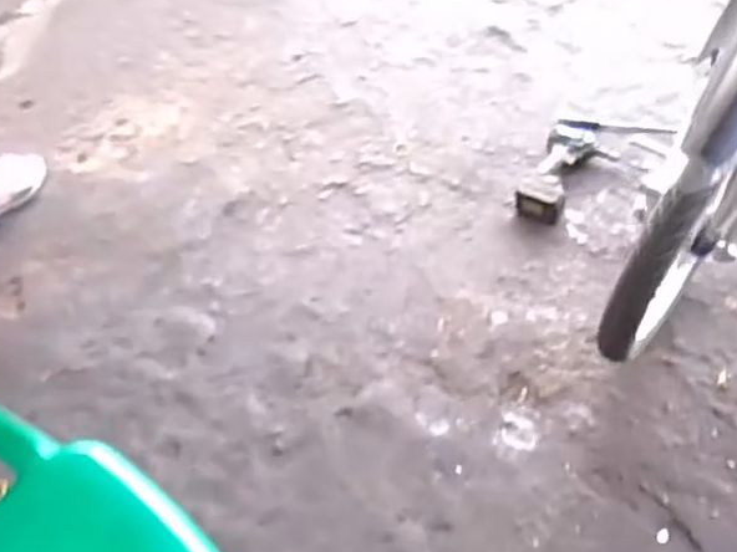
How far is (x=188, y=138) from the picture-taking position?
7.167 ft

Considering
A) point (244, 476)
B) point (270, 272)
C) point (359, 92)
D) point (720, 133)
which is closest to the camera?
point (720, 133)

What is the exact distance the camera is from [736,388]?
4.946ft

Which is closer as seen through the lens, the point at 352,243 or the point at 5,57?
the point at 352,243

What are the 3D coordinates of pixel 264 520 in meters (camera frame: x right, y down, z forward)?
(-0.203, 0.486, 1.498)

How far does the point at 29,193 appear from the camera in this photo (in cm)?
209.1

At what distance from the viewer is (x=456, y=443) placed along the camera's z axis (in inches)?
60.50

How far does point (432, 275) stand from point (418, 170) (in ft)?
1.067

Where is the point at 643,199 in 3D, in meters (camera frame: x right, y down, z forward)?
(0.509, -0.135, 1.434)

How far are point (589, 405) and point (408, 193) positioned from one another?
710 mm

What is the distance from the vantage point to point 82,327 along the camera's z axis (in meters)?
1.807

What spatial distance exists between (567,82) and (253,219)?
870 mm

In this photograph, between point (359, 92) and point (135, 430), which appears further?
point (359, 92)

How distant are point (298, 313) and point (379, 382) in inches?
10.23

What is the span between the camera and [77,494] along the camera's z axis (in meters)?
1.118

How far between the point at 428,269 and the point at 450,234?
0.112 metres

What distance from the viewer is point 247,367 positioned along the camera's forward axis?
1.712 meters

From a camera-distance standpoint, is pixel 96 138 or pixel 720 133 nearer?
pixel 720 133

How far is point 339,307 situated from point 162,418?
1.472 ft

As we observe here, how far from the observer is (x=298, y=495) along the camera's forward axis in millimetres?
1489

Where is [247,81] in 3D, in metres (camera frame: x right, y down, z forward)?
(-0.328, -0.524, 2.285)

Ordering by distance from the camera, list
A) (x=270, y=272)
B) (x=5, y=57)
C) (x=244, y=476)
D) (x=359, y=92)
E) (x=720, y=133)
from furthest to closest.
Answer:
(x=5, y=57) → (x=359, y=92) → (x=270, y=272) → (x=244, y=476) → (x=720, y=133)

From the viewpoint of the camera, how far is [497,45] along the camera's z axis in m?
2.217
